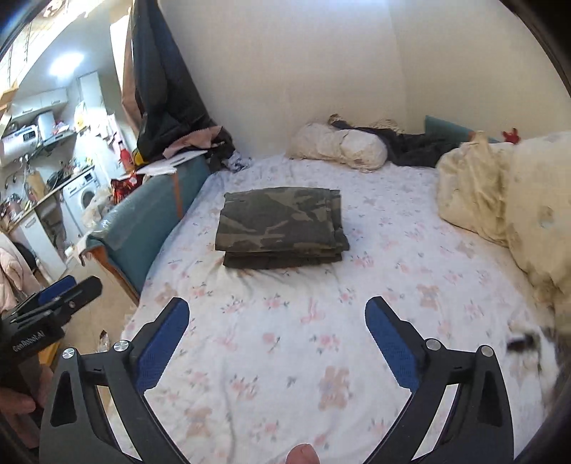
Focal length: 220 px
- depth of pixel column 149, row 118: 76.2 centimetres
- farther from viewpoint pixel column 260, row 196 vs pixel column 113, row 139: Pixel column 113, row 139
- depth of pixel column 270, row 231: 47.1 centimetres
- pixel column 333, row 240 depth from viewpoint: 45.0 centimetres
- pixel column 325, row 114 vs pixel column 326, row 199 nearer: Pixel column 326, row 199
- pixel column 325, row 114 → pixel column 149, row 118 length: 109.4 centimetres
